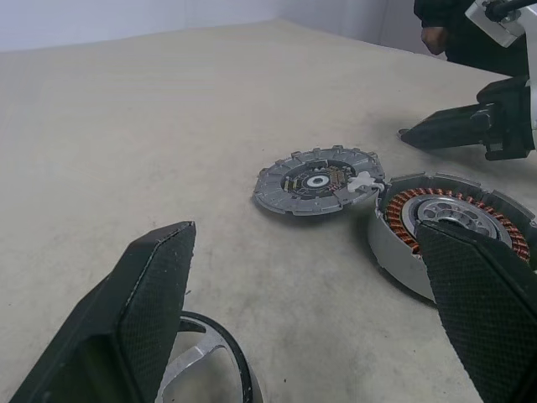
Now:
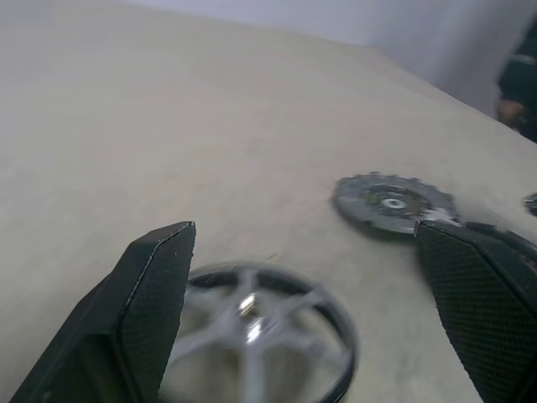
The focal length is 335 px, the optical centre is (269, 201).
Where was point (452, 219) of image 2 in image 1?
[377, 181]
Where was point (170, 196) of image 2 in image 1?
[62, 258]
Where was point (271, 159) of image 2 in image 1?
[178, 175]
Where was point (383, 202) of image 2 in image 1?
[306, 183]
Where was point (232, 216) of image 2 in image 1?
hidden
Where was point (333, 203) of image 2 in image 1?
[253, 202]
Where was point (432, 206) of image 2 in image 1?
[355, 172]
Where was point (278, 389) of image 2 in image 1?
out of view
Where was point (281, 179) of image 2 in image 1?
[192, 194]
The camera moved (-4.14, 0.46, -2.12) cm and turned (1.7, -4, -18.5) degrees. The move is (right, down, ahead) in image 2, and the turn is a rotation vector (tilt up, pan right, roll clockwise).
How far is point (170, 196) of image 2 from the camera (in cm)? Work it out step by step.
Same point in image 1: (62, 258)
Lens distortion: small
With the camera's turn undone = (62, 258) rotated by (-1.7, 4, 18.5) degrees = (84, 203)
Disparity in x = 84 − 170 = -86 px
Pixels from centre = 84 − 269 = -185 px
Depth = (focal length × move right − pixels from centre × move ahead) / disparity = (335 × (-4.14) − (-185) × (-2.12)) / (-86) = (-1386.9 − 392.2) / (-86) = -1779.1 / (-86) = 20.7 cm
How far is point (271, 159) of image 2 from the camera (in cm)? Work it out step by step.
Same point in image 1: (178, 175)
Lens distortion: small
With the camera's turn undone = (178, 175) rotated by (-1.7, 4, 18.5) degrees = (214, 162)
Disparity in x = 214 − 271 = -57 px
Pixels from centre = 214 − 269 = -55 px
Depth = (focal length × move right − pixels from centre × move ahead) / disparity = (335 × (-4.14) − (-55) × (-2.12)) / (-57) = (-1386.9 − 116.6) / (-57) = -1503.5 / (-57) = 26.4 cm
